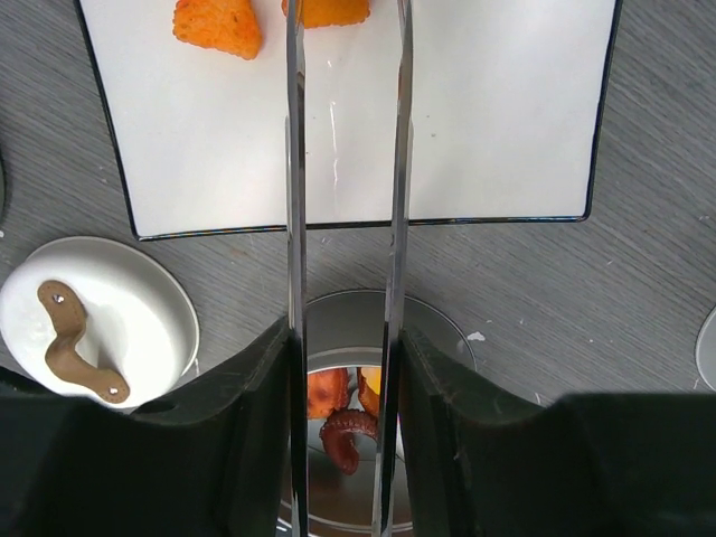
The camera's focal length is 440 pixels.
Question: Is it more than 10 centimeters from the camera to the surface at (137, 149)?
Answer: Yep

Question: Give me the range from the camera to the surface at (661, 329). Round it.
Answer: ~25 centimeters

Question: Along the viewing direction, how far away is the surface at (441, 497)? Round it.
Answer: ~7 centimeters

